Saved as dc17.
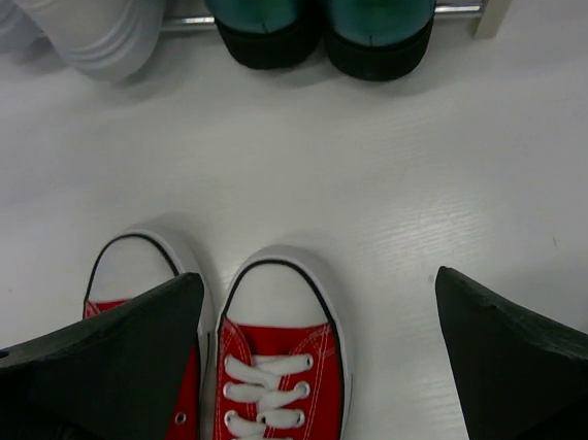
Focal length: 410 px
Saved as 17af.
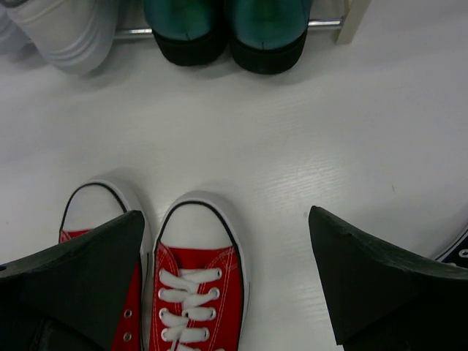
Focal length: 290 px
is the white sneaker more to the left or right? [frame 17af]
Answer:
Left
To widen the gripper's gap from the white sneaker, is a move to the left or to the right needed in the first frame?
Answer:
Right
